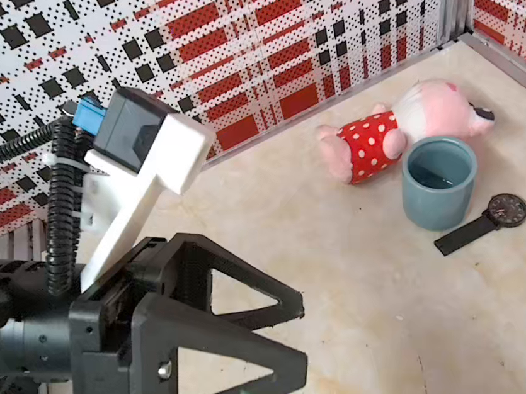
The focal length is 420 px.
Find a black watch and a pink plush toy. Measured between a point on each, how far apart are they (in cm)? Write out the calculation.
Black watch: pixel (507, 211), depth ≈ 48.1 cm
Pink plush toy: pixel (360, 148), depth ≈ 50.5 cm
Gap across the image ≈ 17.7 cm
Depth gap = 50.5 - 48.1 = 2.4 cm
Straight-line distance = sqrt(gap across the image^2 + depth gap^2) = sqrt(17.7^2 + 2.4^2) = 17.9 cm
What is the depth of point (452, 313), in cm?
43.9
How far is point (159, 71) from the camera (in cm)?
57.8
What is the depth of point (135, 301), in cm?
21.5
